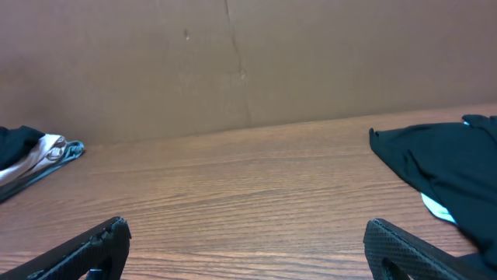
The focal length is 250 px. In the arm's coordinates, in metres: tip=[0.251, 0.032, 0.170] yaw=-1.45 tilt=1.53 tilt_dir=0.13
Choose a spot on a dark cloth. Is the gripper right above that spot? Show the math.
Dark cloth: pixel (440, 155)
Where the gripper would land: below the picture
Error right in the picture ≈ 0.270 m
Error up in the picture ≈ 0.263 m
Picture right, in the arm's axes = (cos(yaw), sin(yaw)) = (cos(-1.45), sin(-1.45)) = (0.121, -0.993)
Picture up, in the arm's axes = (-sin(yaw), cos(yaw)) = (0.993, 0.121)
Move = error right × picture right + error up × picture up = 0.270 × (0.121, -0.993) + 0.263 × (0.993, 0.121) = (0.294, -0.236) m
Target = tip + move = (0.251, 0.032) + (0.294, -0.236) = (0.545, -0.204) m
Distance to move = √(0.294² + (-0.236)²) = 0.377 m
Lined up (within 0.02 m)? 0.377 ≥ 0.02, so no
